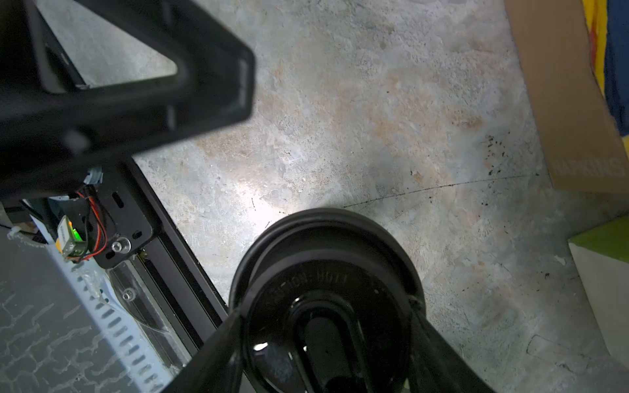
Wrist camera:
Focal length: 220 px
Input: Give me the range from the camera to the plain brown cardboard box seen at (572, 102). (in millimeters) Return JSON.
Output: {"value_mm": 152}
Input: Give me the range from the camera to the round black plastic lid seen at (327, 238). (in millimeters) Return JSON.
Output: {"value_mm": 87}
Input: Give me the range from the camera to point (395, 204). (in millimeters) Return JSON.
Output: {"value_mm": 201}
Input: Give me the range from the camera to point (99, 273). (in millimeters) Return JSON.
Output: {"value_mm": 220}
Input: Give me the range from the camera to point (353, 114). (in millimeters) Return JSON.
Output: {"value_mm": 198}
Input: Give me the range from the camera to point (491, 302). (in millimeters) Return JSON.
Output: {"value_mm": 202}
